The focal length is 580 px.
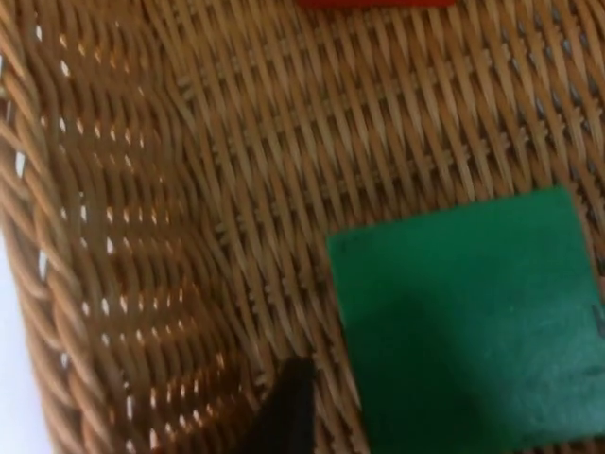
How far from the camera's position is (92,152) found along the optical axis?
14.5 centimetres

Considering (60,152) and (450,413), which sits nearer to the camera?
(450,413)

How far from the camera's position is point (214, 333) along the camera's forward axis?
16.7cm

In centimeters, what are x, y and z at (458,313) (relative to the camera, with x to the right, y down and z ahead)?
(3.0, 1.5, 11.5)

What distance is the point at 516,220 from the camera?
116 mm

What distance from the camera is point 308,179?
175mm

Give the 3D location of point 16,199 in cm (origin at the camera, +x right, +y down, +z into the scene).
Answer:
(-6.4, -0.9, 12.9)

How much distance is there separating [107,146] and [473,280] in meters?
0.10

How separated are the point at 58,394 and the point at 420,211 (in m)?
0.11

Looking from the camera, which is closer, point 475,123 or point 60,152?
point 60,152

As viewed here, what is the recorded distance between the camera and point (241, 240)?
0.18 m

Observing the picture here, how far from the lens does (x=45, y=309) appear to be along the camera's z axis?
0.12 meters

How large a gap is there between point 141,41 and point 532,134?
120mm

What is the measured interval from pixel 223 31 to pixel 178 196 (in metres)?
0.06

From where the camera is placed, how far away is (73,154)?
0.14 m

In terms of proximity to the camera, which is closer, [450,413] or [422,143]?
[450,413]

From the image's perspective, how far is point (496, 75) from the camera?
172mm

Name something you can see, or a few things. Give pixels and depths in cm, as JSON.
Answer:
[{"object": "flat-lying green foam cube", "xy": [469, 322], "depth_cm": 11.5}]
